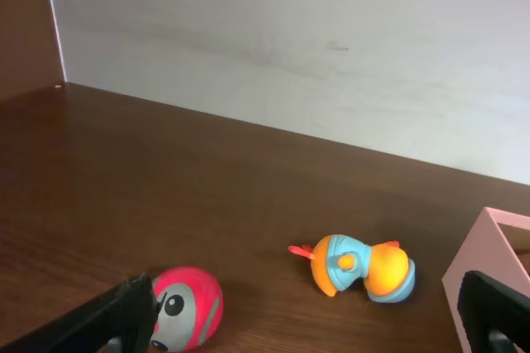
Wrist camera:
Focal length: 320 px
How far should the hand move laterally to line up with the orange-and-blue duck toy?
Right: 1.2 inches
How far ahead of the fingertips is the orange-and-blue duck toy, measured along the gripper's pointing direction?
5.9 inches
